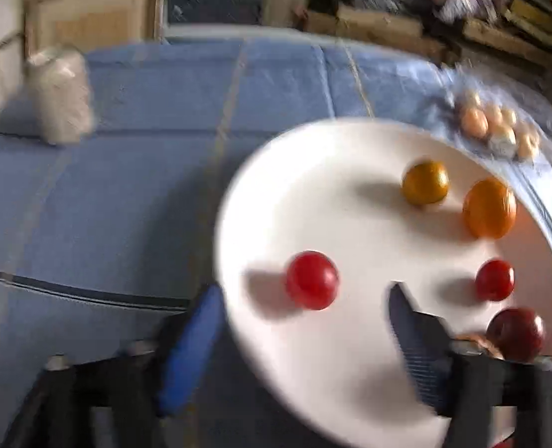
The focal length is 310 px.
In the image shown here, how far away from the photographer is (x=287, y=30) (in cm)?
103.4

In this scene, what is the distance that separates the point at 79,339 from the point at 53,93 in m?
0.21

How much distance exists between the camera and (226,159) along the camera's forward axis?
0.25m

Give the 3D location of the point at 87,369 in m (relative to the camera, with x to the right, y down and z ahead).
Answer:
(-0.057, 0.044, 0.071)

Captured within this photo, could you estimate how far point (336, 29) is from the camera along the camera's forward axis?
3.247ft

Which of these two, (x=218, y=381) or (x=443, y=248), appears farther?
(x=443, y=248)

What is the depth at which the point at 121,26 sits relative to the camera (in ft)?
2.79

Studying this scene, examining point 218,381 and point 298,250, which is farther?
point 298,250

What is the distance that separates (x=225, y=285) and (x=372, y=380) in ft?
0.31

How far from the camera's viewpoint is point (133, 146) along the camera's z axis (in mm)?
253

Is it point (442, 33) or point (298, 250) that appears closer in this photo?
point (298, 250)

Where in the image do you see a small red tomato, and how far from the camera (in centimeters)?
(495,280), 16.4 centimeters

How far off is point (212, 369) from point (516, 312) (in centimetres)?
17.8

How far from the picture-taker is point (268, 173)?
0.660 ft

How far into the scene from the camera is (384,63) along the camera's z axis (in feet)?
1.33

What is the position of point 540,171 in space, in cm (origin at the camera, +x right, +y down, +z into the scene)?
(36.1, -6.8, 29.9)

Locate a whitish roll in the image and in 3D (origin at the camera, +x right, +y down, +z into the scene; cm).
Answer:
(62, 96), at (-19.9, -11.1, 21.2)

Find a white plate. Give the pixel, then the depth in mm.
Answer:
(328, 178), 229 mm

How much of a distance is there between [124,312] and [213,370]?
0.06 meters

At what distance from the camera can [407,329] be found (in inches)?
3.32
